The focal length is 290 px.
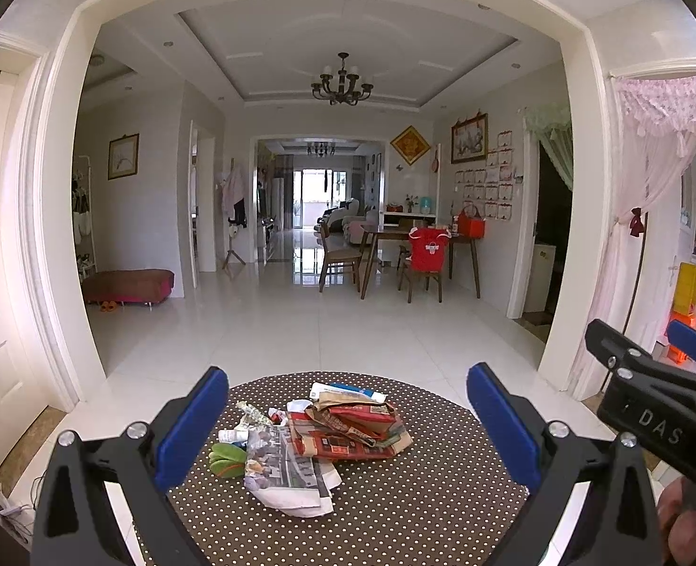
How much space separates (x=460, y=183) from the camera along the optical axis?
149.36 inches

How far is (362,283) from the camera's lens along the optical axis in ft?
11.212

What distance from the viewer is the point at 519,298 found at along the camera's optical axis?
2.743 meters

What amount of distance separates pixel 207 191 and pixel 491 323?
4.199 meters

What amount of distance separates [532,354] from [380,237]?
203.1 cm

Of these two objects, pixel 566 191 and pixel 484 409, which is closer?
pixel 484 409

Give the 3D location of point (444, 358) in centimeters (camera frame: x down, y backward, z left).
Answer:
(57.1, -206.7, -73.0)

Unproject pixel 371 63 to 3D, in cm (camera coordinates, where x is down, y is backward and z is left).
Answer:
(-265.8, -279.4, -28.4)

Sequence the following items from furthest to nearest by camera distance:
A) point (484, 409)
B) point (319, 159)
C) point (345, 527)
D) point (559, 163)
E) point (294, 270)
point (319, 159), point (294, 270), point (559, 163), point (345, 527), point (484, 409)

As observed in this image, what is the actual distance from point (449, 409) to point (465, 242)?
3.210m

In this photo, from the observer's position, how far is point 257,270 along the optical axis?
4.307 metres

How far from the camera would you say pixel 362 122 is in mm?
4380

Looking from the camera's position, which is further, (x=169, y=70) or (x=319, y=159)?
(x=319, y=159)

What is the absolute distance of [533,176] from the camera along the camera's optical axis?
7.800 ft

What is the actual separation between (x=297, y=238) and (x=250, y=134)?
214.9 cm

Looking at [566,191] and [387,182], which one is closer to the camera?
[566,191]

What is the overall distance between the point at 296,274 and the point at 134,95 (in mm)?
3493

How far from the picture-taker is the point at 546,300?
9.417 ft

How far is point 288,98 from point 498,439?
504.1 cm

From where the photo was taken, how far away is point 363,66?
2890mm

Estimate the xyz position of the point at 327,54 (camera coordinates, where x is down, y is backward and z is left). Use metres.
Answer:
(-2.621, -2.585, 0.236)

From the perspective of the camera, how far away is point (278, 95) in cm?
389.0

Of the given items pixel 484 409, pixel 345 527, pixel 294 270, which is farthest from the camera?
pixel 294 270
